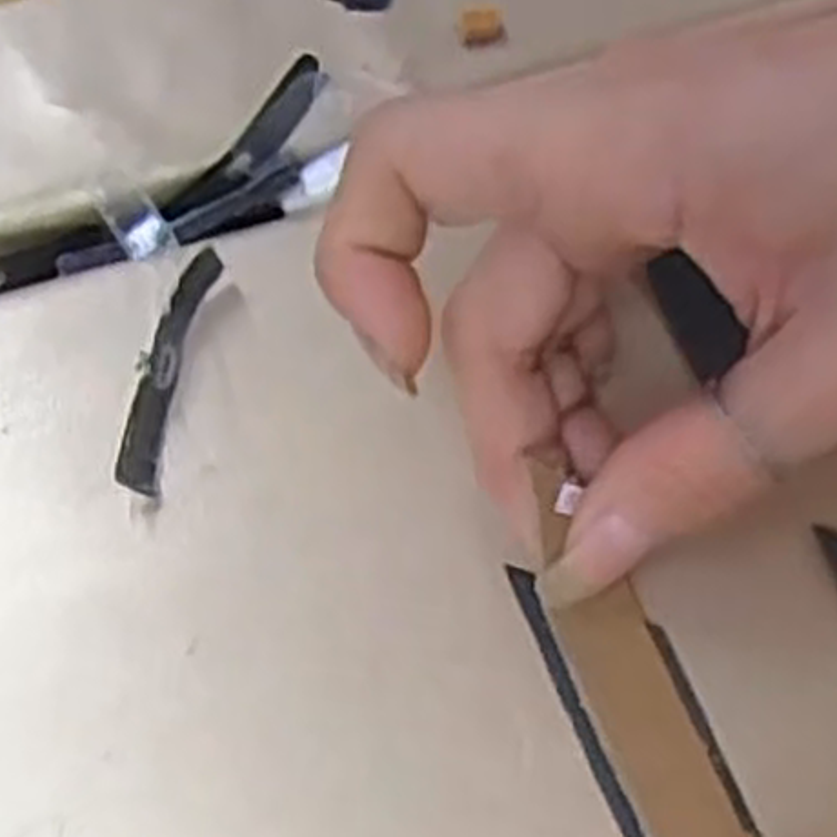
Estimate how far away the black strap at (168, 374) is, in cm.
28.1
